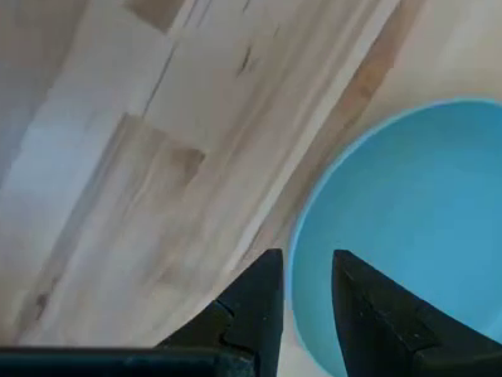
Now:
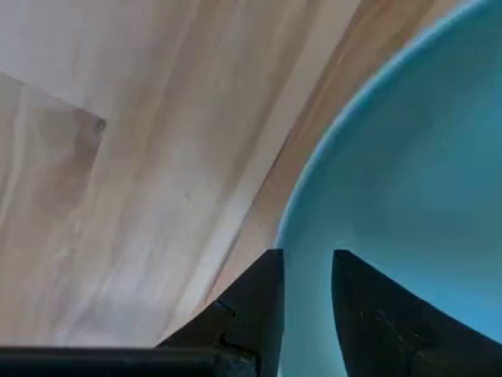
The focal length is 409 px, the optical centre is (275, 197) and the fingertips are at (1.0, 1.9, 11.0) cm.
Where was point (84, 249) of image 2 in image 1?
[175, 232]
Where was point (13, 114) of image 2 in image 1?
[155, 150]
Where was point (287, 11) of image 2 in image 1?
[301, 109]
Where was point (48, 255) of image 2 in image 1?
[152, 235]
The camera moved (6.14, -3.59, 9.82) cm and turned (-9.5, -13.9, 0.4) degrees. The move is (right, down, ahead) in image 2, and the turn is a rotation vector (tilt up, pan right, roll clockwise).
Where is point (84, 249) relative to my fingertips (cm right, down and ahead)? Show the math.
In image 1: (175, 232)
Lens distortion: small
Corrected for the turn = (175, 232) rotated by (9.5, 13.9, -0.4) degrees = (276, 164)
Shift in x = 276 - 84 = 192 px
Pixels from centre = 276 - 275 = 1 px
Depth = (focal length · move right - pixels from centre · move ahead) / shift = (409 · 6.14 - 1 · 9.82) / 192 = (2511.26 - 9.82) / 192 = 2501.44 / 192 = 13.0 cm
Right of the camera = (x - centre x) · depth / focal length = (84 - 275) · 13.0 / 409 = -6.1 cm
Down from the camera = (y - centre y) · depth / focal length = (249 - 197) · 13.0 / 409 = 1.7 cm
From the fingertips = (right, down, depth) - fingertips = (-6.1, 1.7, 13.0) - (1.0, 1.9, 11.0) = (-7.1, -0.2, 2.0) cm
Between the fingers? no
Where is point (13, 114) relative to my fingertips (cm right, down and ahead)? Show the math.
In image 1: (155, 150)
Lens distortion: small
Corrected for the turn = (155, 150) rotated by (9.5, 13.9, -0.4) degrees = (255, 83)
Shift in x = 255 - 13 = 242 px
Pixels from centre = 255 - 275 = -20 px
Depth = (focal length · move right - pixels from centre · move ahead) / shift = (409 · 6.14 - (-20) · 9.82) / 242 = (2511.26 - (-196.4)) / 242 = 2707.66 / 242 = 11.2 cm
Right of the camera = (x - centre x) · depth / focal length = (13 - 275) · 11.2 / 409 = -7.2 cm
Down from the camera = (y - centre y) · depth / focal length = (114 - 197) · 11.2 / 409 = -2.3 cm
From the fingertips = (right, down, depth) - fingertips = (-7.2, -2.3, 11.2) - (1.0, 1.9, 11.0) = (-8.2, -4.2, 0.2) cm
Between the fingers? no
